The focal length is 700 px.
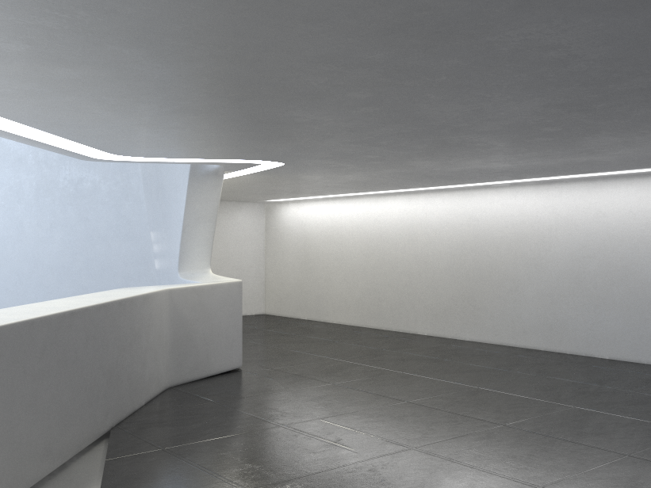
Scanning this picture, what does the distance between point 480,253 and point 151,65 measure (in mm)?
13184

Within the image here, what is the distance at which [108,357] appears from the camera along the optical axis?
898cm

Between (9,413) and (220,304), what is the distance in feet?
21.5

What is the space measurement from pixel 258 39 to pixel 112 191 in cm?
1367

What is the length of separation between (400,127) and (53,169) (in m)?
12.5

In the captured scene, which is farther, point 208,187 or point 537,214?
point 537,214

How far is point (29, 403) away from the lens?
688cm

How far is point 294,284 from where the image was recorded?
75.6ft

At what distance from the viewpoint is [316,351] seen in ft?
52.0

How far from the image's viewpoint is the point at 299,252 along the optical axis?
75.0 feet

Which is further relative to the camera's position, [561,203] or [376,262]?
[376,262]

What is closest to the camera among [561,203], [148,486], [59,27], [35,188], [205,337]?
[59,27]

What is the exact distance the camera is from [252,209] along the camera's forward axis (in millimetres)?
23951

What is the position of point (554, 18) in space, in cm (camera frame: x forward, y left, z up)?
(479, -154, 152)

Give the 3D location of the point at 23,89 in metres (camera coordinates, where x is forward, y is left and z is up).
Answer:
(6.16, 2.67, 1.37)

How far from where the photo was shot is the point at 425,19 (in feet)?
15.4

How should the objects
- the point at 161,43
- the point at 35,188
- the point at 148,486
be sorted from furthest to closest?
the point at 35,188 > the point at 148,486 > the point at 161,43

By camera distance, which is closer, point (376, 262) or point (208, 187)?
point (208, 187)

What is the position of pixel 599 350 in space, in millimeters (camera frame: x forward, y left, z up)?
(15187, -5863, -2281)

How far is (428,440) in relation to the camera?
8.70 meters

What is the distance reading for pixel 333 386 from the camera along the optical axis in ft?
39.2

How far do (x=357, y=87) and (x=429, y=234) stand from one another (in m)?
12.4

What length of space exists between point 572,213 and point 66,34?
13155mm
